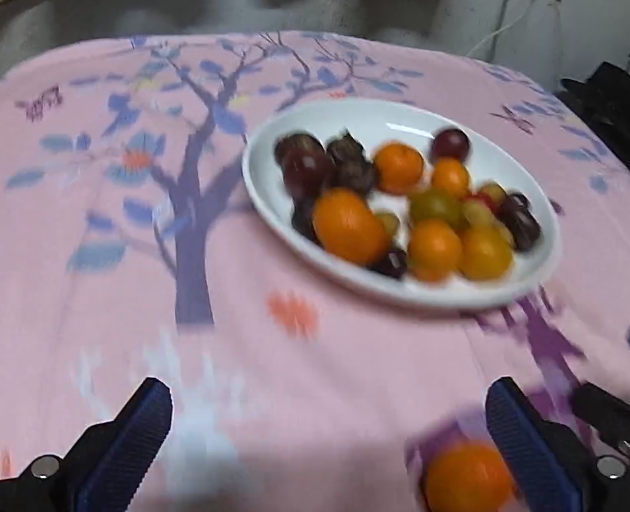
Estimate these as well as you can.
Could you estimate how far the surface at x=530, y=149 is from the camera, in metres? approximately 0.443 m
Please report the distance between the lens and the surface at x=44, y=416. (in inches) approximately 6.6 in
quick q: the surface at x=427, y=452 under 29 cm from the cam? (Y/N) Y
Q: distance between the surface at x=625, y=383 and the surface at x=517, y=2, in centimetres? approximately 115.9 cm
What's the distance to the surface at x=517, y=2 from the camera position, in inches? approximately 36.3 in
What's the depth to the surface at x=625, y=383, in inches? approximately 8.8 in
